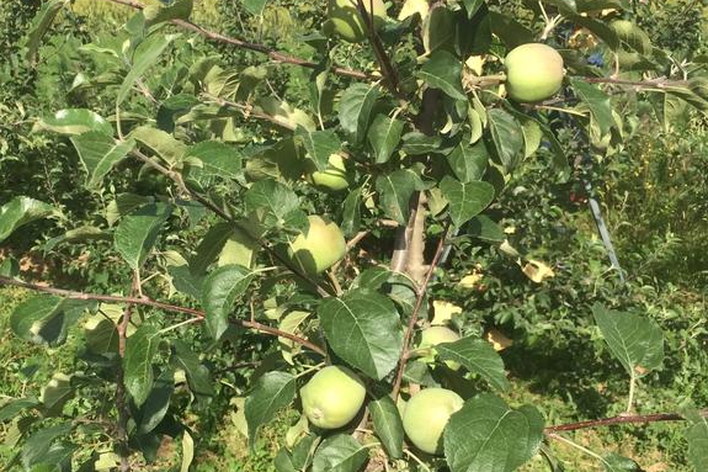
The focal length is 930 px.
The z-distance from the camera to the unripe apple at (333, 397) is 0.87 metres.
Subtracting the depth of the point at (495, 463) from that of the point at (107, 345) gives 0.32 metres.
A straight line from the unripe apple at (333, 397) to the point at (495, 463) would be 0.18 metres long.
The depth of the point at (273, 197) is 0.85 metres.
